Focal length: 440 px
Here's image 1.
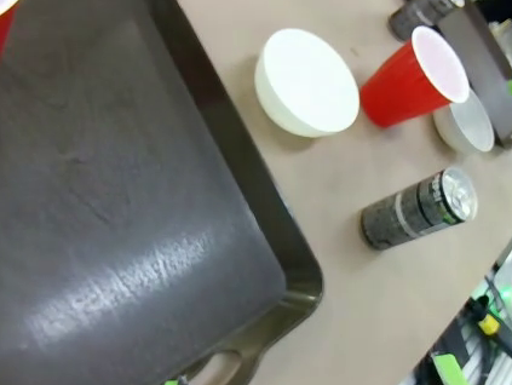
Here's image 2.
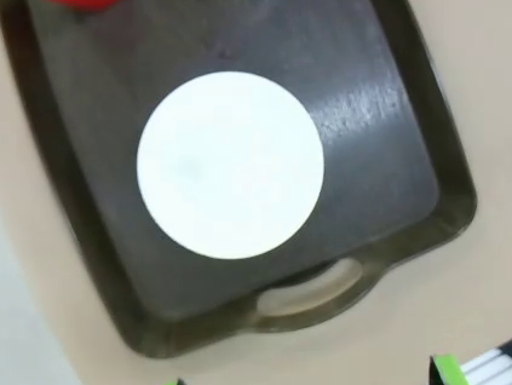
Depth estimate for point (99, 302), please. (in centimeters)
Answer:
32.5
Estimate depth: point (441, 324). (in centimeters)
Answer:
33.9
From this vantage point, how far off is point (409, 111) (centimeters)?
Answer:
31.8
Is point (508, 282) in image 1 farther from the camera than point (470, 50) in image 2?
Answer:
yes
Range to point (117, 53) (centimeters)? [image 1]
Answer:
35.4
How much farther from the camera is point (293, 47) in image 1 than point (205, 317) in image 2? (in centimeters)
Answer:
8.3
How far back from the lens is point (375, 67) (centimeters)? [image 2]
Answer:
31.4
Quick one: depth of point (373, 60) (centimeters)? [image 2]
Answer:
31.3
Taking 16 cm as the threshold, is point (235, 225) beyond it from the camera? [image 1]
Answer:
yes
